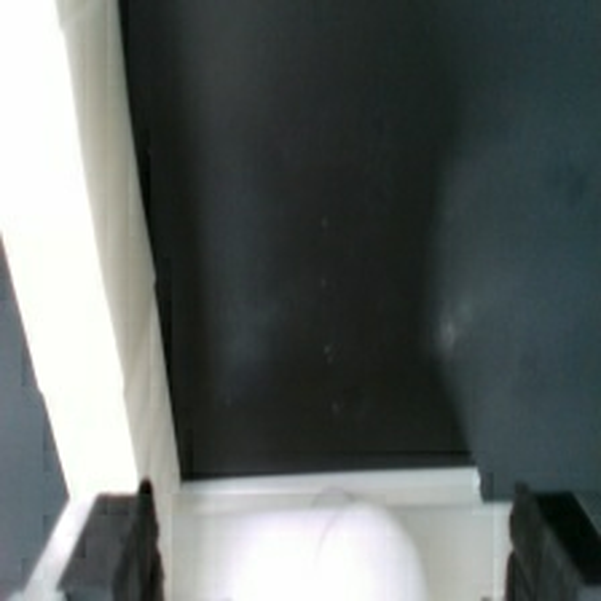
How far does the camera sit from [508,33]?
0.113 metres

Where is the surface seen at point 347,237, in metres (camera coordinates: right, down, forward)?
(0.013, -0.010, 0.131)

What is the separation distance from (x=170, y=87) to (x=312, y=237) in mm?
47

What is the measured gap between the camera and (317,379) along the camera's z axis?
5.83 inches

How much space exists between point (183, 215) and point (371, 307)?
2.42 inches

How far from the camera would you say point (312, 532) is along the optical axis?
13.0 cm

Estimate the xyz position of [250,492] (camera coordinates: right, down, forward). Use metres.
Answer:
(-0.020, 0.042, 0.161)

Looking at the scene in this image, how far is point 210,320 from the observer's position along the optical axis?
140 millimetres

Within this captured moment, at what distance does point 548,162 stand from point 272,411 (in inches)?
3.89

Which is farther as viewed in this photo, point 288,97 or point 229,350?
point 229,350

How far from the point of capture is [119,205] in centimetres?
11.1

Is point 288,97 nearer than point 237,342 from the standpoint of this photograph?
Yes

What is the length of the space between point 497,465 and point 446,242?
62mm

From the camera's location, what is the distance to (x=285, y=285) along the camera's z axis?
13.6cm

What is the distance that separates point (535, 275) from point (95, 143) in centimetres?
12.9

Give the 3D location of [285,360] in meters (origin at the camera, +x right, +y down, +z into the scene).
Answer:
(-0.007, 0.013, 0.145)

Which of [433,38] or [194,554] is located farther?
[194,554]

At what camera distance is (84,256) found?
0.098 m

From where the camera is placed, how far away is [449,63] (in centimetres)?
11.5

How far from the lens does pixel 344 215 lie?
0.422ft
